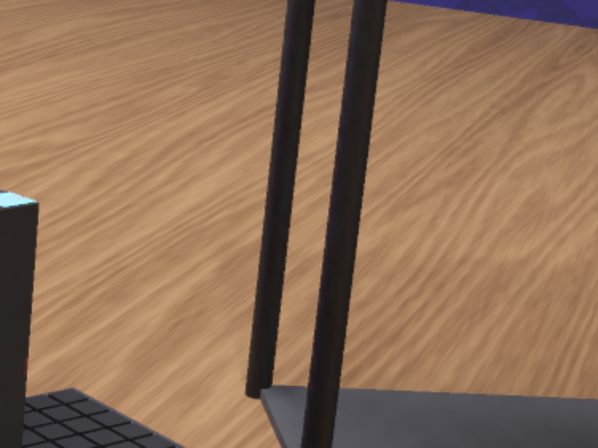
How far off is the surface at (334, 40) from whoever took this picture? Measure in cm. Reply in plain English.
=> The depth is 250.5 cm.
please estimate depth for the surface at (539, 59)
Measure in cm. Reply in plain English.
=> It's 253.6 cm away.
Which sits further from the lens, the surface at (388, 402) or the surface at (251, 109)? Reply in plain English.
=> It would be the surface at (251, 109).
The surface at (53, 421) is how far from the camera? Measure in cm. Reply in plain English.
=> The camera is 89.5 cm from the surface at (53, 421).
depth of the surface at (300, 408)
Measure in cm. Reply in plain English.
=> Around 98.5 cm.
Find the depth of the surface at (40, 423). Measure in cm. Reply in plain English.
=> Its depth is about 89.1 cm.
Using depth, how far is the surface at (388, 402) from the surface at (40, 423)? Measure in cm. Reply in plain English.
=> Estimated: 22.7 cm.
